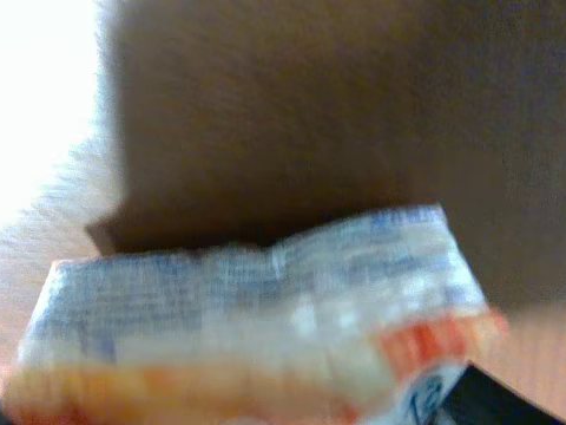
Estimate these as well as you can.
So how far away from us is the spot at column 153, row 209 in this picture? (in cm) 7.0 cm
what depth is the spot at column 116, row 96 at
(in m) 0.055 m
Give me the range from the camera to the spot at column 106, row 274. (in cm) 7.1 cm
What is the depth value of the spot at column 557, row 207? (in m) 0.078 m
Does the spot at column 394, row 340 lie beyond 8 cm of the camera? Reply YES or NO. NO
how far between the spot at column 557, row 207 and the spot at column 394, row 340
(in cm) 4.5 cm
